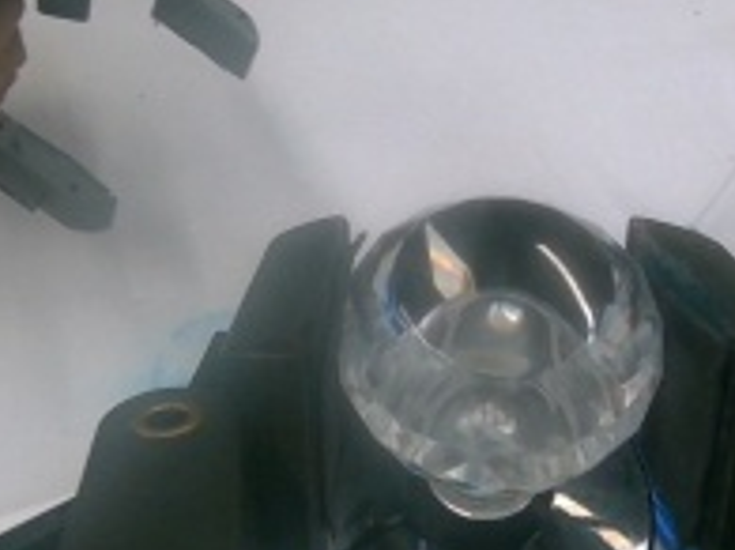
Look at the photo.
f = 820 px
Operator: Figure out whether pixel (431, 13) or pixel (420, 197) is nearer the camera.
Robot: pixel (420, 197)
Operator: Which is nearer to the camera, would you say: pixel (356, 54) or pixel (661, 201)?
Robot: pixel (661, 201)
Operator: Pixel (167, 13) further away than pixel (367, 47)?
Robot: no
